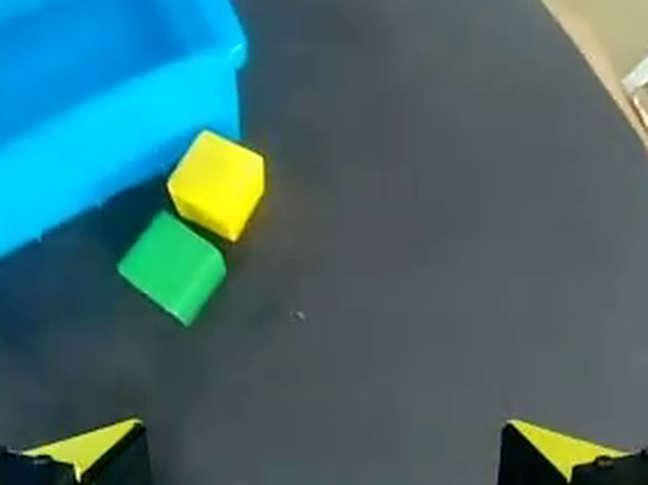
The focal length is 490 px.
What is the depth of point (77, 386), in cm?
18.2
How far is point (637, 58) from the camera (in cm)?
125.0
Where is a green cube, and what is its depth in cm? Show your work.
Location: (171, 269)
Opposite edges: (150, 298), (200, 234)
Size in the image = sqrt((200 - 150)**2 + (298 - 234)**2) = 81 px
True size ~ 3.1 cm
Depth = focal length * true size / size in the image = 490 * 3.1 / 81 = 18.8 cm
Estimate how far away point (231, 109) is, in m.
0.190
